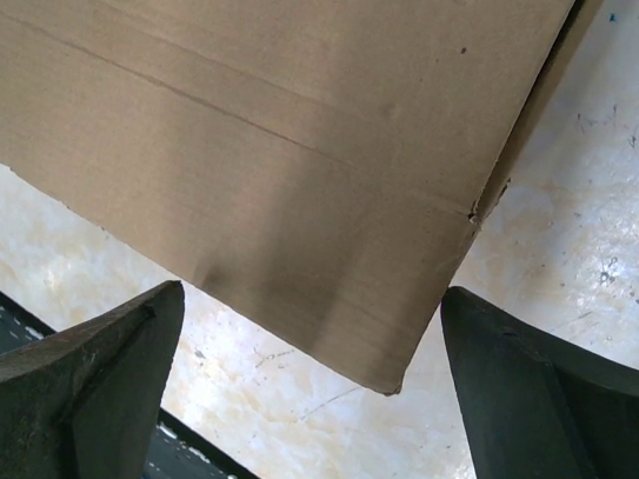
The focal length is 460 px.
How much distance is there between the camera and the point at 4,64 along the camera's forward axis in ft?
0.564

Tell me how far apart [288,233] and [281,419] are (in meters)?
0.178

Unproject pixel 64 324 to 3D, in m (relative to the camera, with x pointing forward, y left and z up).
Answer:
(0.349, 0.194, -0.065)

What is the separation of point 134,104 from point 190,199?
3.7cm

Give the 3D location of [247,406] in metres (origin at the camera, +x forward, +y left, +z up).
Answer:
(0.288, 0.045, -0.104)

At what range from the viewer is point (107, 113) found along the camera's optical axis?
156mm

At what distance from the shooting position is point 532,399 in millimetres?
88

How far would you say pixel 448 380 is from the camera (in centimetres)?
22.3

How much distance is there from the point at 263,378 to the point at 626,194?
20.7 centimetres

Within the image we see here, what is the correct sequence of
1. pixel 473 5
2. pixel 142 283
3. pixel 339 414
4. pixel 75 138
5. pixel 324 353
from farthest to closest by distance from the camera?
pixel 142 283 → pixel 339 414 → pixel 75 138 → pixel 324 353 → pixel 473 5

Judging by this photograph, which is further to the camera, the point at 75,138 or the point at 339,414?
the point at 339,414

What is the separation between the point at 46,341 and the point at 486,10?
12.1 centimetres

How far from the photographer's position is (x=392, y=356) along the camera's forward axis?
13.1cm

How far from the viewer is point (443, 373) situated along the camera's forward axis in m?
0.223

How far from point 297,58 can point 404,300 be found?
0.243ft

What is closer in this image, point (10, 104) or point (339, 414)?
point (10, 104)

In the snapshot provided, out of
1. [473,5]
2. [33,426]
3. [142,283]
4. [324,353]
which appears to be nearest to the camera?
[33,426]

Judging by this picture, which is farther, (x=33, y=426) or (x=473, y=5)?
(x=473, y=5)

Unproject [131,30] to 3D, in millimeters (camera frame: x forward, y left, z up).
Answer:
(147, 61, 67)

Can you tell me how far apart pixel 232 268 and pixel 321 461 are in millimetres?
178

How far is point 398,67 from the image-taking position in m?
0.118

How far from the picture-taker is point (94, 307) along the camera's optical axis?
326 mm

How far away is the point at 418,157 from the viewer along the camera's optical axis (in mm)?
119
